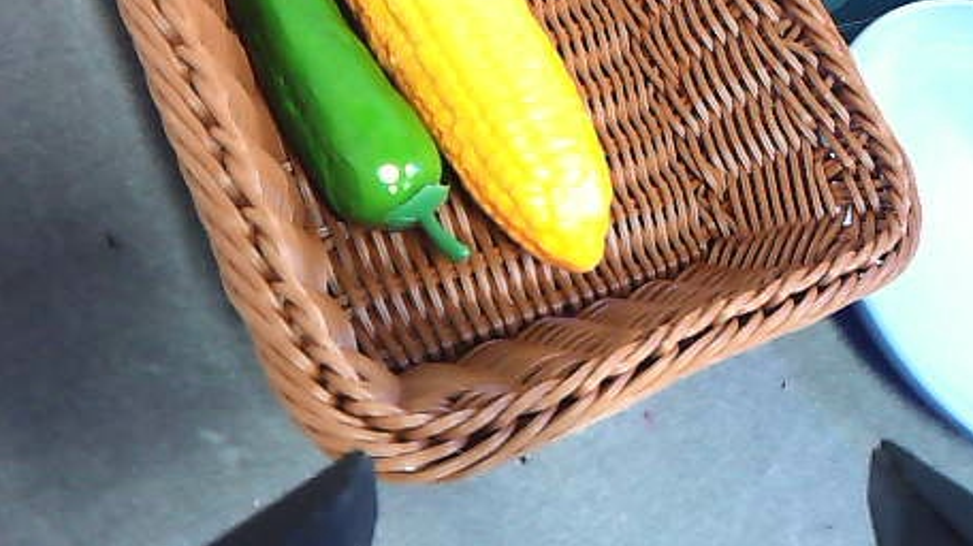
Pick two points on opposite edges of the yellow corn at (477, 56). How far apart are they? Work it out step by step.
Physical size ≈ 4.2 cm
Edges: (413, 100), (535, 19)
Size in pixels = √((535 − 413)² + (100 − 19)²) = 146 px
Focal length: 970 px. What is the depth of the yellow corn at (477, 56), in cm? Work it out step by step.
Depth = focal length × physical size ÷ size in pixels = 970 × 4.2 ÷ 146 = 27.9 cm
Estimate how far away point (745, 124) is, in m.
0.331
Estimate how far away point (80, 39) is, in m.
0.289
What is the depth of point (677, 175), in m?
0.341
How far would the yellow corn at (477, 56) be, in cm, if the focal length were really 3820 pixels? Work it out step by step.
Depth = focal length × physical size ÷ size in pixels = 3820 × 4.2 ÷ 146 = 109.9 cm
